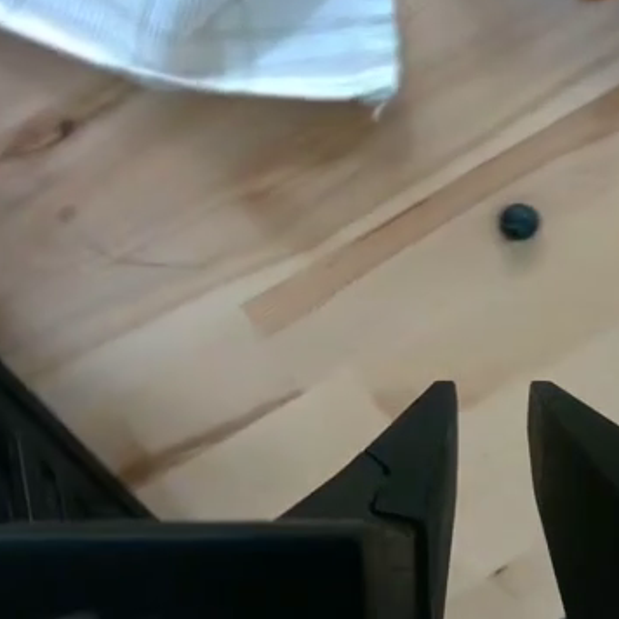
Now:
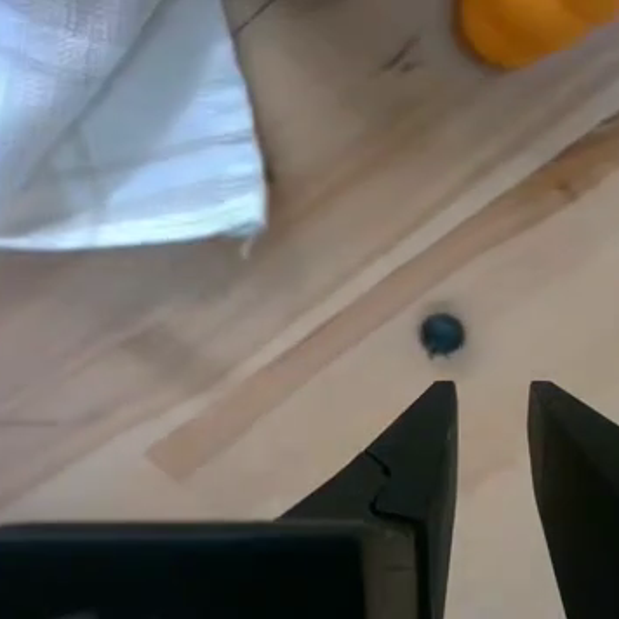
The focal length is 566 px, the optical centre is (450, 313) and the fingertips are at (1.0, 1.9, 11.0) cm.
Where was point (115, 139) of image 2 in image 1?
[273, 9]
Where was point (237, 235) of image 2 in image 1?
[371, 100]
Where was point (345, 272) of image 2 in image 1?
[445, 156]
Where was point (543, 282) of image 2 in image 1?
[607, 189]
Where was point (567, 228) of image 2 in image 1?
out of view
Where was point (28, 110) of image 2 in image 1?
out of view
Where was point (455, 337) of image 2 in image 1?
[529, 227]
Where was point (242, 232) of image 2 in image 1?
[377, 97]
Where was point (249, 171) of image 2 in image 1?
[387, 48]
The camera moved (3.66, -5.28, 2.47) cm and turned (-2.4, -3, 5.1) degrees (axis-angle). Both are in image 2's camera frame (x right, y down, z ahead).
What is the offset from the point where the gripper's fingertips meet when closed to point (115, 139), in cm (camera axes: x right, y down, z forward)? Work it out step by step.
Same point in image 1: (273, 9)
Lens distortion: small
With the camera's turn undone = (273, 9) rotated by (2.4, 3, -5.1) degrees = (274, -1)
Disparity in x = 274 - 115 = 159 px
Pixels from centre = 274 - 450 = -176 px
Depth = (focal length * move right - pixels from centre * move ahead) / disparity = (566 * 3.66 - (-176) * 2.47) / 159 = (2071.56 - (-434.72)) / 159 = 2506.28 / 159 = 15.8 cm
Right of the camera = (x - centre x) * depth / focal length = (115 - 450) * 15.8 / 566 = -9.4 cm
Down from the camera = (y - centre y) * depth / focal length = (139 - 313) * 15.8 / 566 = -4.9 cm
Offset = (right, down, depth) - fingertips = (-9.4, -4.9, 15.8) - (1.0, 1.9, 11.0) = (-10.4, -6.8, 4.8) cm
If I closed now, would that point be between the fingertips? no
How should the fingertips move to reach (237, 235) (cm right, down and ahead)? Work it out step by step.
Same point in image 1: (371, 100)
Lens distortion: small
With the camera's turn undone = (371, 100) rotated by (2.4, 3, -5.1) degrees = (380, 81)
Disparity in y = 81 - 235 = -154 px
Pixels from centre = 81 - 313 = -232 px
Depth = (focal length * move down - pixels from centre * move ahead) / disparity = (566 * (-5.28) - (-232) * 2.47) / (-154) = (-2988.48 - (-573.04)) / (-154) = -2415.44 / (-154) = 15.7 cm
Right of the camera = (x - centre x) * depth / focal length = (237 - 450) * 15.7 / 566 = -5.9 cm
Down from the camera = (y - centre y) * depth / focal length = (235 - 313) * 15.7 / 566 = -2.2 cm
Offset = (right, down, depth) - fingertips = (-5.9, -2.2, 15.7) - (1.0, 1.9, 11.0) = (-6.9, -4.1, 4.7) cm
If I closed now, would that point be between the fingertips? no
